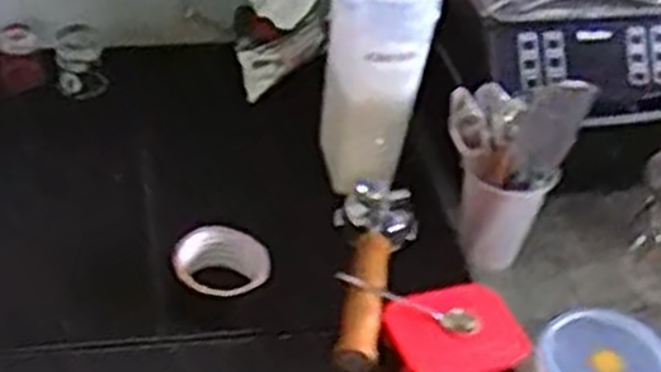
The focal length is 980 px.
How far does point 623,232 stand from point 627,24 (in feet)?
0.701

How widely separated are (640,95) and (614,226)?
0.155 meters

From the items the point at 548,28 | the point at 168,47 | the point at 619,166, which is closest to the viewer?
the point at 548,28

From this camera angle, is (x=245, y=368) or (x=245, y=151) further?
(x=245, y=151)

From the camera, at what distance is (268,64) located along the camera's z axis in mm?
1110

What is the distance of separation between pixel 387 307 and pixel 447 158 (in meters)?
0.195

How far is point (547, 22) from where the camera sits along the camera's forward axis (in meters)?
0.932

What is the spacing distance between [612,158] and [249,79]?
404mm

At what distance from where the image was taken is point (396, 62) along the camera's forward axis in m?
0.906

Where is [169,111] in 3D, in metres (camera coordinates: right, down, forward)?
(-0.181, -0.084, 1.099)

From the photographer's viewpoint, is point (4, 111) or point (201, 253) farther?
point (4, 111)

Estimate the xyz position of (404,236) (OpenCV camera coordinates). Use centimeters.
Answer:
(7.1, 4.9, 94.7)

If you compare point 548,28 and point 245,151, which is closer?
point 548,28

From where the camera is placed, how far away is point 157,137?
42.73 inches

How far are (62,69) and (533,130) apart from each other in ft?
1.707

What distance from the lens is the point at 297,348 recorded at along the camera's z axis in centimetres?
86.2

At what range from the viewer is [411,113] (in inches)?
37.46

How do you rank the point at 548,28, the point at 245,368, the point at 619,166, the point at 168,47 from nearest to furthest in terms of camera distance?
the point at 245,368 < the point at 548,28 < the point at 619,166 < the point at 168,47

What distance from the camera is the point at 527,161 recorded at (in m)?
0.871

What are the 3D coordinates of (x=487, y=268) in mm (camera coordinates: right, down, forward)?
(154, 81, 964)

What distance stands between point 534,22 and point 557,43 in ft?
0.101

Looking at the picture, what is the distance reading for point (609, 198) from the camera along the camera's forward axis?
40.79 inches

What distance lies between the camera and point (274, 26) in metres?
1.086
